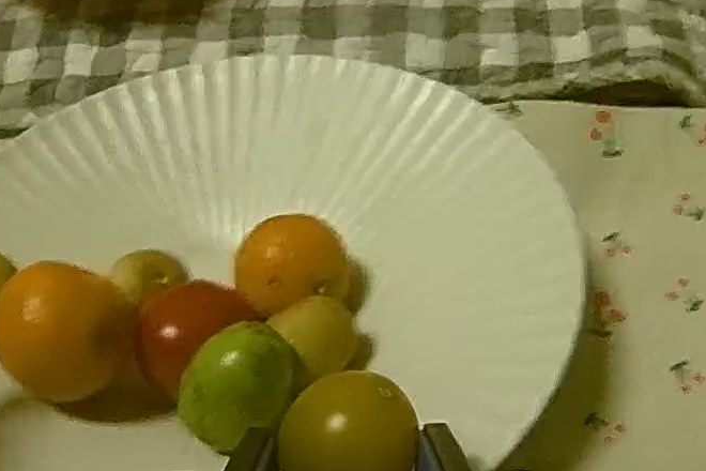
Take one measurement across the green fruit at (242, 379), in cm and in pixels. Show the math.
Real size ≈ 3.4 cm
Edge pixels: (200, 439), (276, 333)
Apparent size = sqrt((276 - 200)^2 + (439 - 333)^2) = 130 px
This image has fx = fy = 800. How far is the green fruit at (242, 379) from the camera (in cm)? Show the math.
Distance from the camera = focal length * real size / apparent size = 800 * 3.4 / 130 = 20.9 cm
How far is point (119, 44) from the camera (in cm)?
34.1
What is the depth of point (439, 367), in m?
0.216
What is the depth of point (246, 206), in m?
0.287
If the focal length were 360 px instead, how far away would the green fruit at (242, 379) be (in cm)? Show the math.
Distance from the camera = focal length * real size / apparent size = 360 * 3.4 / 130 = 9.4 cm
